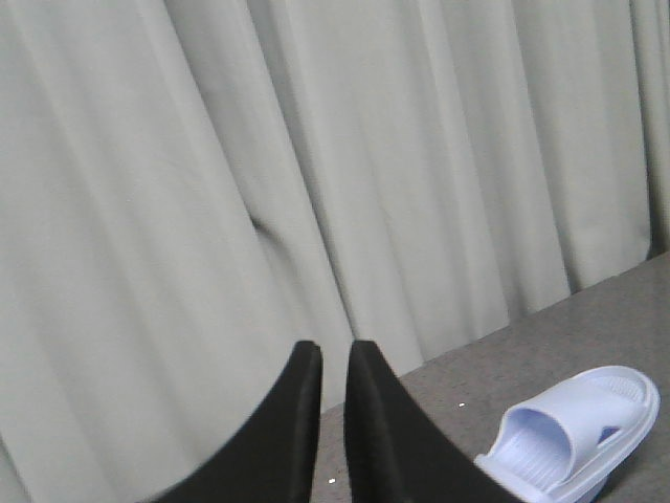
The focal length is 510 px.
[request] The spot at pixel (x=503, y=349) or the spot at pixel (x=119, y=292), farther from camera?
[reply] The spot at pixel (x=503, y=349)
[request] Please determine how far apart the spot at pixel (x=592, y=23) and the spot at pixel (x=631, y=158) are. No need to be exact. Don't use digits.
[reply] Ten inches
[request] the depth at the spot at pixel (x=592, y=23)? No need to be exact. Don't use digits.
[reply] Thirty-one inches
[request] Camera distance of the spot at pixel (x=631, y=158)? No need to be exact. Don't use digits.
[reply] Thirty-five inches
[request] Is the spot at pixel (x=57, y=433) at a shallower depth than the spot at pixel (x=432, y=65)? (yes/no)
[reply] Yes
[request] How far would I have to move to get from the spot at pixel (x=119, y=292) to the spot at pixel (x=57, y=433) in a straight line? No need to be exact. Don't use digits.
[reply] Seven inches
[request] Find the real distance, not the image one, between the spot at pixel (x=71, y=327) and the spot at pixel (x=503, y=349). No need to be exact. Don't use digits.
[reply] Twenty-three inches
